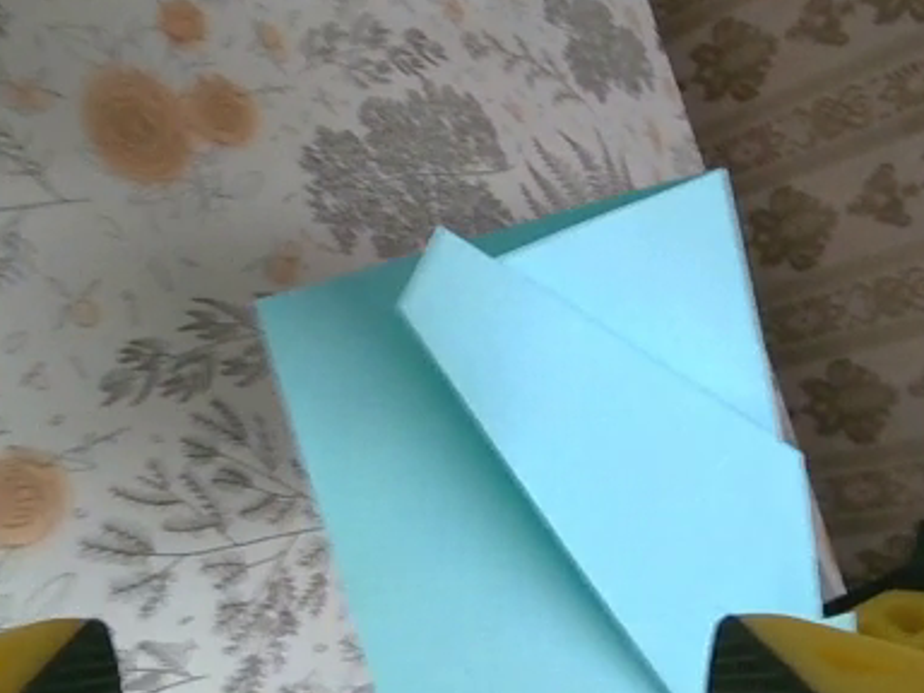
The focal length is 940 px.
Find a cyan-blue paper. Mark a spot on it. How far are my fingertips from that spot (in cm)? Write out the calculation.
Where the fingertips would meet: at (413, 659), depth ≈ 9.4 cm
Cyan-blue paper: at (535, 410), depth ≈ 15.7 cm
Ahead = object depth - fingertip depth = 15.7 - 9.4 = 6.3 cm
Right of the fingertips ≈ 2.2 cm
Down from the fingertips ≈ -1.9 cm
Total distance = √(ahead² + right² + down²) = √(6.3² + 2.2² + (-1.9)²) = 6.9 cm
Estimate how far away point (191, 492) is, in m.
0.323
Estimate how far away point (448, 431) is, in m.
0.171
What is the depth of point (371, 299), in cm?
17.2
